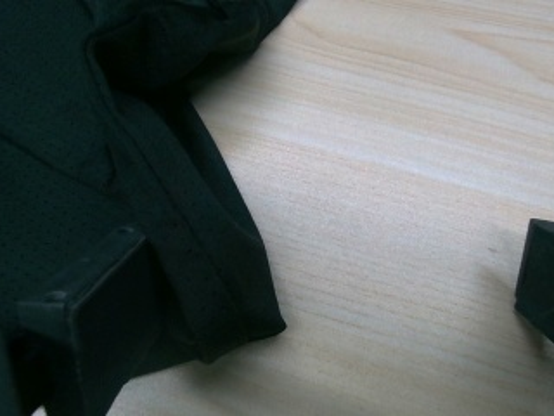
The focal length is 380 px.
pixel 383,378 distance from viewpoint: 3.6 inches
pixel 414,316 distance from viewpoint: 3.8 inches
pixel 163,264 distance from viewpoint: 3.2 inches
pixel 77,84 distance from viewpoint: 5.2 inches
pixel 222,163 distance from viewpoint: 4.5 inches
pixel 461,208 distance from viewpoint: 4.3 inches
